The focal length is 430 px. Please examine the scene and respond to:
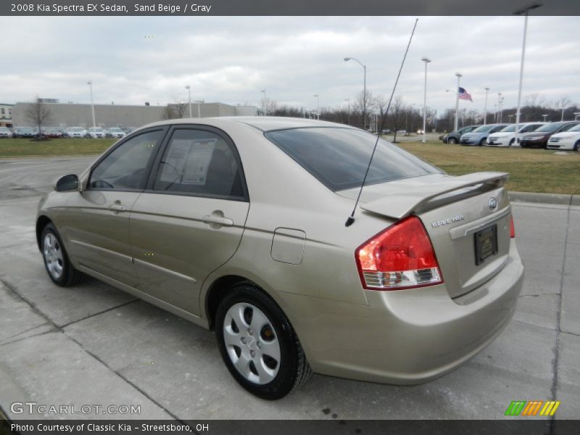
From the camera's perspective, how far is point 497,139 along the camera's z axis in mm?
26062

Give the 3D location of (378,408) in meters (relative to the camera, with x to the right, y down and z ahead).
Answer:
(0.51, 1.11, 2.46)

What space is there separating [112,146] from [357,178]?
7.89 ft

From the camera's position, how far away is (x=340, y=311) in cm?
204

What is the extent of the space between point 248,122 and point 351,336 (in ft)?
5.30

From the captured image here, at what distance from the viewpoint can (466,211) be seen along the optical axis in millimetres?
2248

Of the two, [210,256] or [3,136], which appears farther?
[3,136]

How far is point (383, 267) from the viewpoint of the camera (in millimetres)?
1955

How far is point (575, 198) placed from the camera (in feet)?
25.3

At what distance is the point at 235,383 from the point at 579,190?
835 centimetres

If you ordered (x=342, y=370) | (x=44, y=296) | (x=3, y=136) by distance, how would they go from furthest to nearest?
(x=3, y=136) → (x=44, y=296) → (x=342, y=370)

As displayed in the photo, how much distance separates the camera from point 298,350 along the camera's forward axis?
2287 mm

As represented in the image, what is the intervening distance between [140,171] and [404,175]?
2.02 metres

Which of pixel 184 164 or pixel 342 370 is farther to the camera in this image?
pixel 184 164

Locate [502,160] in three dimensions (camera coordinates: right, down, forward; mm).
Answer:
(7897, -2112, 15789)

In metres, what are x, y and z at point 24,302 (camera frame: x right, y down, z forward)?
(-2.53, 0.81, 4.04)

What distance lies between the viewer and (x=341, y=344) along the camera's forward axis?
2.09 metres

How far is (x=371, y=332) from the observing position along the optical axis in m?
1.98

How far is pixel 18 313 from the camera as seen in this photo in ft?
12.5

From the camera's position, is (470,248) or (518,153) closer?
(470,248)

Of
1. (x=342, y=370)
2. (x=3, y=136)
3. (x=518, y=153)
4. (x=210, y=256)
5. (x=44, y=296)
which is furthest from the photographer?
(x=3, y=136)

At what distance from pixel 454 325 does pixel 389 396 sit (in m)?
0.82

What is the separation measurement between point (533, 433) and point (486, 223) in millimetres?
1120
